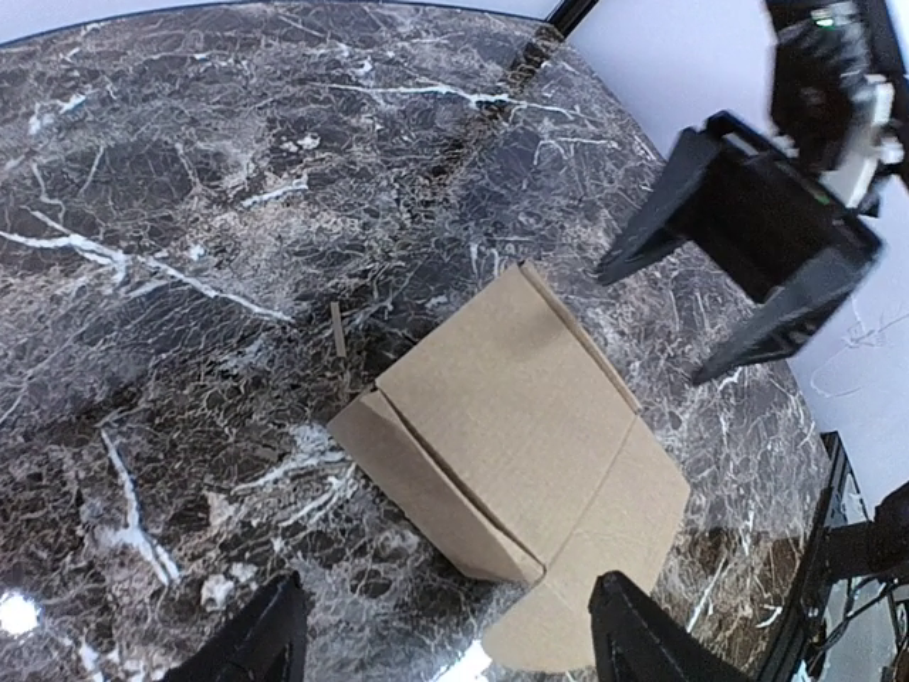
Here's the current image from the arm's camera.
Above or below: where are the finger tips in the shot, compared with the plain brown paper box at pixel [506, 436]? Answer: The finger tips appear below the plain brown paper box at pixel [506, 436] in the shot.
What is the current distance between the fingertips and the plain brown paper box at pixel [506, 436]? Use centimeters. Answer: Looks like 10.5 cm.
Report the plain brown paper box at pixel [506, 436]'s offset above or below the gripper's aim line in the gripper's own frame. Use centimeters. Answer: Go 2.6 cm down.
